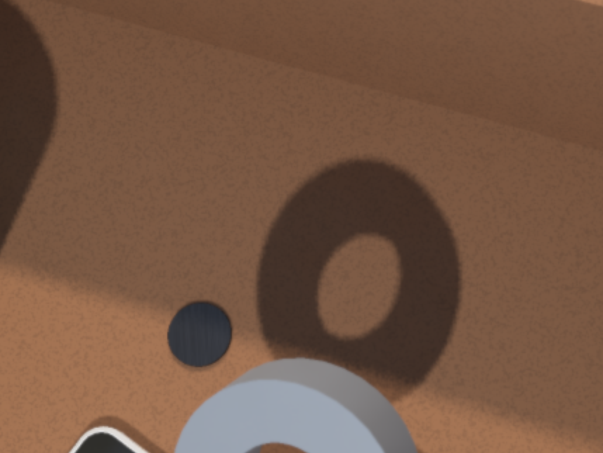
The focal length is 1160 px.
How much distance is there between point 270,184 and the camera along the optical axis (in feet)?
1.479

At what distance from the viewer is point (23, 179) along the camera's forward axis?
466 mm

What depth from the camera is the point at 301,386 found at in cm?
30.3

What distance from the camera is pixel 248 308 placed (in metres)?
0.439

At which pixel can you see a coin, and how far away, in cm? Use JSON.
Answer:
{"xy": [200, 334], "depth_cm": 43.7}

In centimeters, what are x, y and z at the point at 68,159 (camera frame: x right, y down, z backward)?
(-9.1, -2.6, -46.6)

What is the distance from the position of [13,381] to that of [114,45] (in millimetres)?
138

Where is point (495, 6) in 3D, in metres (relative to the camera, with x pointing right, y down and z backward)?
(0.059, -0.067, -0.350)

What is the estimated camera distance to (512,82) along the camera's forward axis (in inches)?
15.79

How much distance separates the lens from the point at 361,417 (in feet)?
0.986

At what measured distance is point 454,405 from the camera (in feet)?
1.371

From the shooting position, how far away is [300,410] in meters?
0.305
